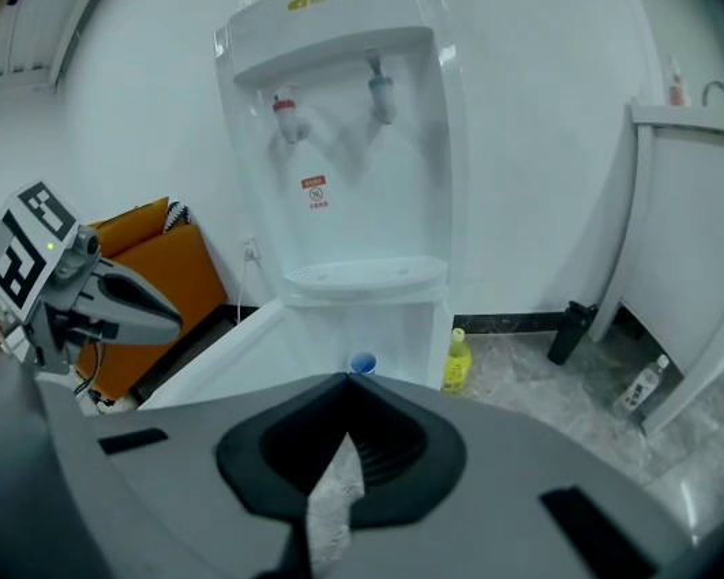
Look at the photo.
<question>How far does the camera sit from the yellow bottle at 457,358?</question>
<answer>19.4 inches</answer>
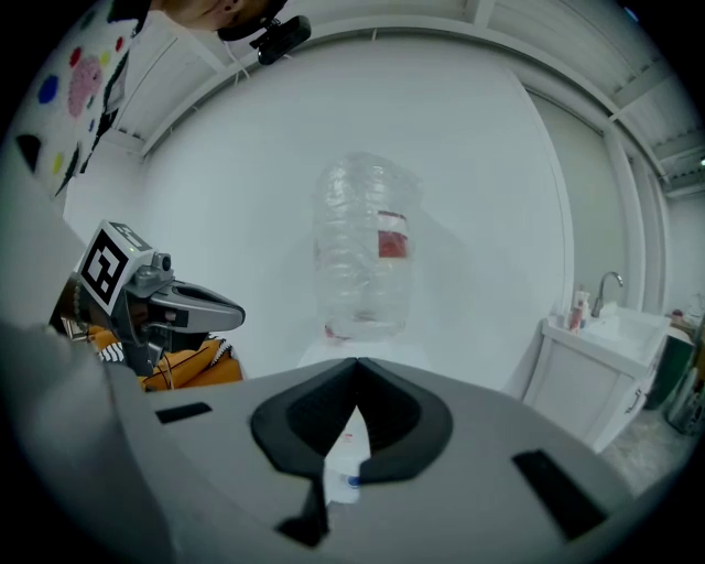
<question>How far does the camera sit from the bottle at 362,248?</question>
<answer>13.1 inches</answer>
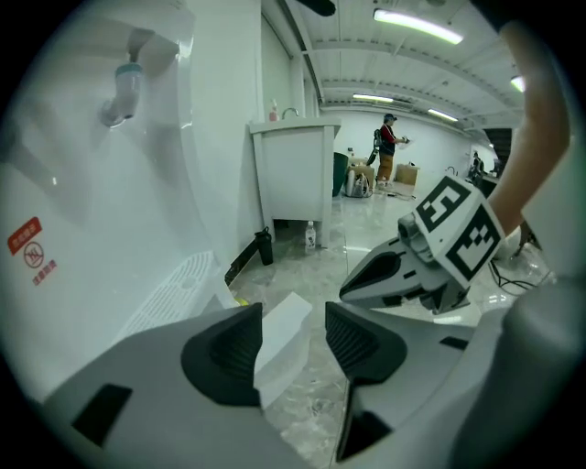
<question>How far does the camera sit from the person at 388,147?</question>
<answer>97.0 inches</answer>
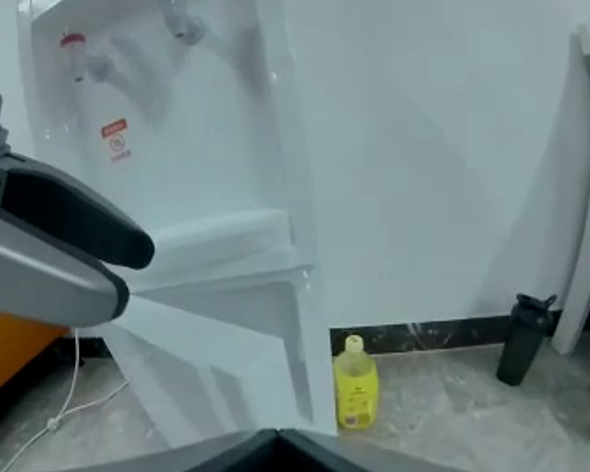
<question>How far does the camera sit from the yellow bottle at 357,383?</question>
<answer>16.1 inches</answer>
